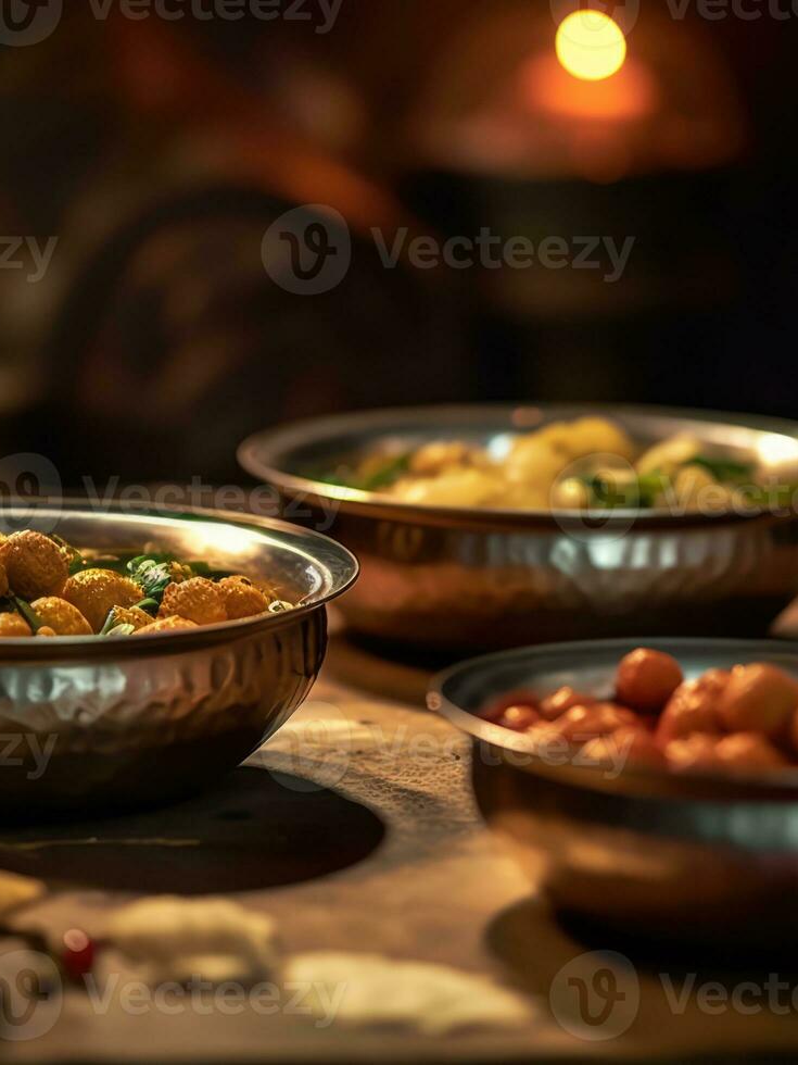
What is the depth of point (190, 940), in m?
0.97
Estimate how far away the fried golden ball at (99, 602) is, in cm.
107.8
